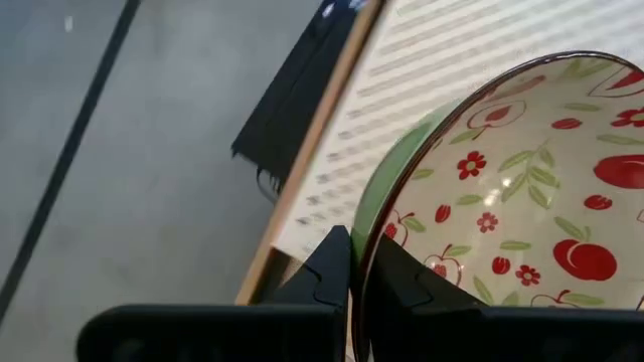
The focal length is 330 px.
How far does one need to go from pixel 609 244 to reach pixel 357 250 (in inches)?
4.69

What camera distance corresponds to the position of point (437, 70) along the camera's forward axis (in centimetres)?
20.5

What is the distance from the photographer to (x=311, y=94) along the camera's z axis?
762mm

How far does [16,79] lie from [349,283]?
2118 mm

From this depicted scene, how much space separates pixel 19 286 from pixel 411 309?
6.275ft

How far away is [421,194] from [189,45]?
1.527m

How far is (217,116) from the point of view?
1.329 meters

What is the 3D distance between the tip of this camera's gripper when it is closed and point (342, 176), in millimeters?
104

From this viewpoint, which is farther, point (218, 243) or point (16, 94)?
point (16, 94)

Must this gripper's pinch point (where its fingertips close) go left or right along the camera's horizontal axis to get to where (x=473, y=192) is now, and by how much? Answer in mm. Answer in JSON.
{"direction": "right", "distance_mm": 53}

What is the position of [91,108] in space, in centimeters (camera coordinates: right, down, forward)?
(-104.2, -34.0, 143.6)

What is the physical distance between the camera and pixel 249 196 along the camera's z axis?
1.260 m

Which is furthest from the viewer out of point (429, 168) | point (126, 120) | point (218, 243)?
point (126, 120)

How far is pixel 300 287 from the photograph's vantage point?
0.213 feet

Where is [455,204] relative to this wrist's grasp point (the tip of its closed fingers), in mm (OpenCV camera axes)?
(45, -10, 29)

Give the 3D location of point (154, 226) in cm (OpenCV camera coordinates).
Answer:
(-69.1, 17.1, 131.2)

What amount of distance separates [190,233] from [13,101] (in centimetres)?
111.7

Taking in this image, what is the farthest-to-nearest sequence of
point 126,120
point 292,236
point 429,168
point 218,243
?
point 126,120
point 218,243
point 292,236
point 429,168

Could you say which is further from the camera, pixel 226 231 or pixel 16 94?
pixel 16 94

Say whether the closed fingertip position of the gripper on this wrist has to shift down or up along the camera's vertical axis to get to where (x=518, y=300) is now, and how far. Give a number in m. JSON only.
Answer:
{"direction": "down", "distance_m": 0.031}

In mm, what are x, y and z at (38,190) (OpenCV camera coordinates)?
(-1264, 27, 1423)

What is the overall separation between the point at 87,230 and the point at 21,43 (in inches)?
39.02

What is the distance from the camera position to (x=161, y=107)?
4.515 feet

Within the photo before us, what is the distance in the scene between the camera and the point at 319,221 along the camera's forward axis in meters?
0.210

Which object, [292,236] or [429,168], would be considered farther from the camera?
[292,236]

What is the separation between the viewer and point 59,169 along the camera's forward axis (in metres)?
1.425

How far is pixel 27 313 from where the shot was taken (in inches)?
53.14
